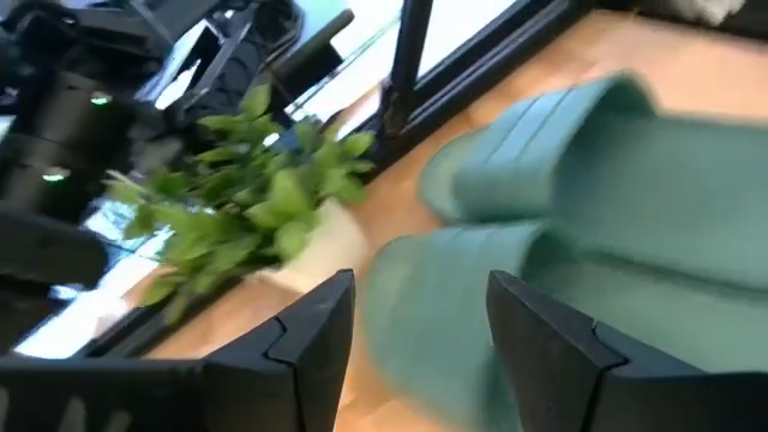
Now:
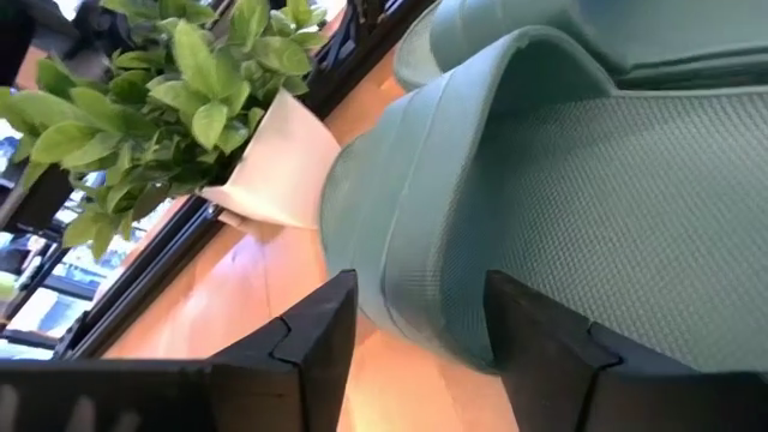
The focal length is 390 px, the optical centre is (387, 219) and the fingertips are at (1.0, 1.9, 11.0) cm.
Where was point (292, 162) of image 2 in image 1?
[330, 250]
